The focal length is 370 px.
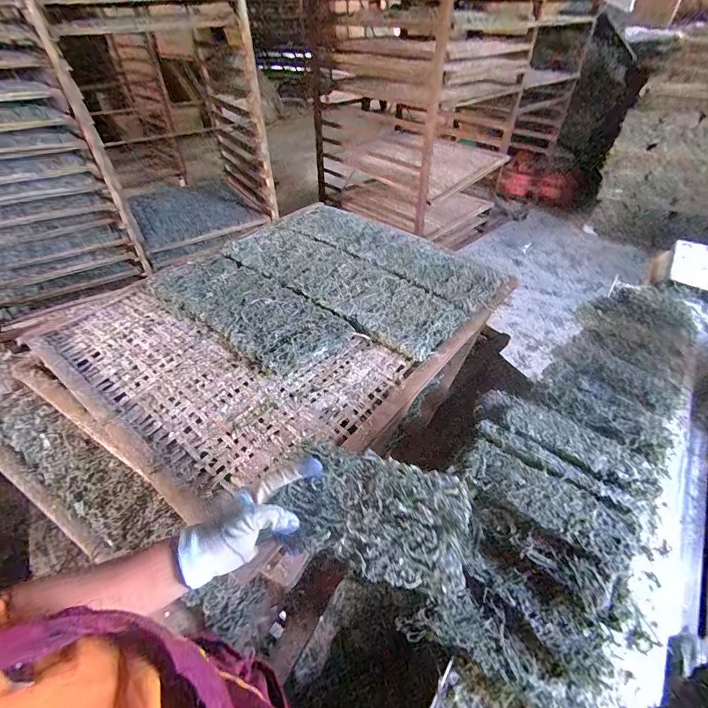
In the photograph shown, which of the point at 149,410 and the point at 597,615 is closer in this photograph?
the point at 597,615

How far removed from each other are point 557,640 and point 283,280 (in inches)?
34.45

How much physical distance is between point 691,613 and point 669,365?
488 mm

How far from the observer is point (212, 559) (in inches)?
15.15

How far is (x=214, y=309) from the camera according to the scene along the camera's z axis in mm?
881

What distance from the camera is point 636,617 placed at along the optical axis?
1.633 feet

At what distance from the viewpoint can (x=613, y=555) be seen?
0.456m

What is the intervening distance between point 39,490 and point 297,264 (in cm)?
74.6

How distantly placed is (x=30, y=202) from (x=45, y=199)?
64mm

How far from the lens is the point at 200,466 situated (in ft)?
1.990

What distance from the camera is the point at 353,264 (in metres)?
1.043

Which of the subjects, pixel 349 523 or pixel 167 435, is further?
pixel 167 435

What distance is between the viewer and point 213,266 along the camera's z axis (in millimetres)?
1044

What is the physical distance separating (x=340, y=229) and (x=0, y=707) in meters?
1.185

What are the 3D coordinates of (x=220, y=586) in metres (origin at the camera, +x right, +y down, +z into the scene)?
(-0.199, 0.345, 0.551)

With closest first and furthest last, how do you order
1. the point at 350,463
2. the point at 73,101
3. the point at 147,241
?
the point at 350,463, the point at 73,101, the point at 147,241

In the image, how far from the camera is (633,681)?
452 mm

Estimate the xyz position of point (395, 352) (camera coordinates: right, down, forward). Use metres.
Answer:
(0.091, -0.004, 0.813)

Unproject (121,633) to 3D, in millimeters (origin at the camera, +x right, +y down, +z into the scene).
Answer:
(-158, 190, 252)

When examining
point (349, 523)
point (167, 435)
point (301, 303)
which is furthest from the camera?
point (301, 303)

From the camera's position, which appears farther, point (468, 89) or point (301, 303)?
point (468, 89)

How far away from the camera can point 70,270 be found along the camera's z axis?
214.2 centimetres

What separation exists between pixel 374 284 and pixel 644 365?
620mm
